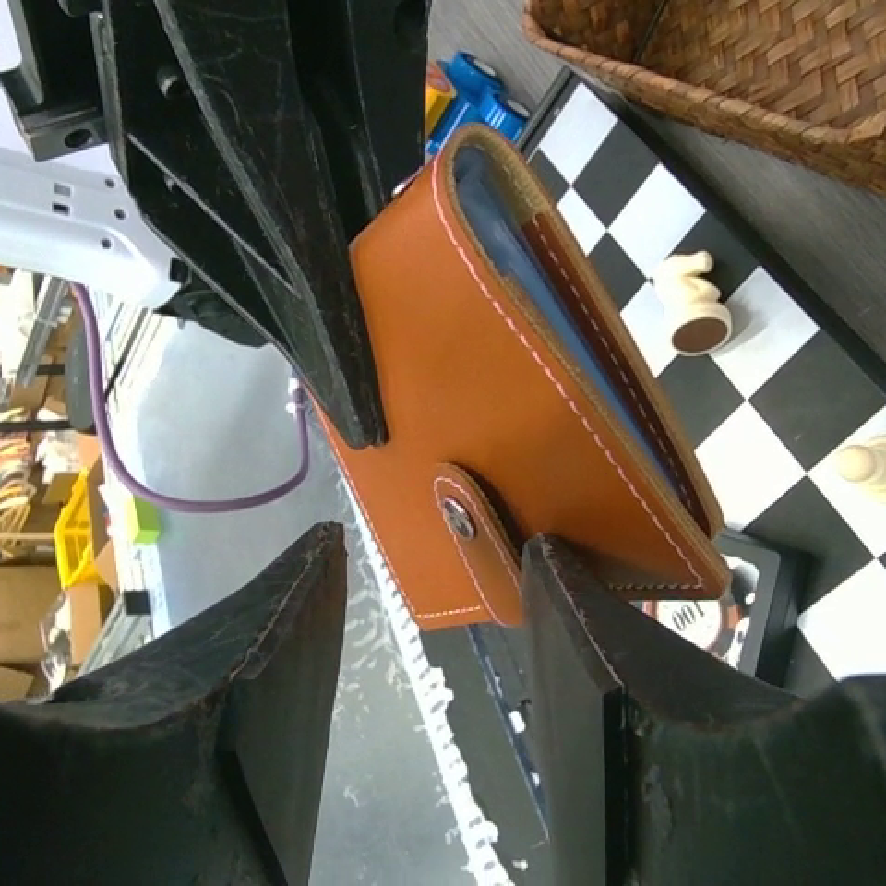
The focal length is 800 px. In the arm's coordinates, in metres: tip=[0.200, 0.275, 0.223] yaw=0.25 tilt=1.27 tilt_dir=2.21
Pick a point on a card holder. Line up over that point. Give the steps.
Card holder: pixel (534, 447)
Where the gripper would land: (469, 539)
Offset right in the picture ≈ 0.027 m
Offset up in the picture ≈ 0.013 m
Picture right, in the arm's axes = (cos(yaw), sin(yaw)) = (cos(0.25), sin(0.25)) = (0.969, 0.247)
Picture up, in the arm's axes = (-sin(yaw), cos(yaw)) = (-0.247, 0.969)
Move = offset right · picture right + offset up · picture up = 0.027 · (0.969, 0.247) + 0.013 · (-0.247, 0.969) = (0.023, 0.019) m
Goal = tip + move = (0.200, 0.275) + (0.023, 0.019) = (0.223, 0.294) m
Distance to move = √(0.023² + 0.019²) = 0.030 m
Lined up already (within 0.02 m)? 0.030 ≥ 0.02, so no
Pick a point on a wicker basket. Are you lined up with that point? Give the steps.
Wicker basket: pixel (883, 74)
Where the gripper would land: (469, 539)
Offset right in the picture ≈ 0.016 m
Offset up in the picture ≈ 0.186 m
Picture right, in the arm's axes = (cos(yaw), sin(yaw)) = (cos(0.25), sin(0.25)) = (0.969, 0.247)
Picture up, in the arm's axes = (-sin(yaw), cos(yaw)) = (-0.247, 0.969)
Move = offset right · picture right + offset up · picture up = 0.016 · (0.969, 0.247) + 0.186 · (-0.247, 0.969) = (-0.030, 0.184) m
Goal = tip + move = (0.200, 0.275) + (-0.030, 0.184) = (0.170, 0.459) m
Distance to move = √((-0.030)² + 0.184²) = 0.186 m
Lined up (within 0.02 m)? 0.186 ≥ 0.02, so no
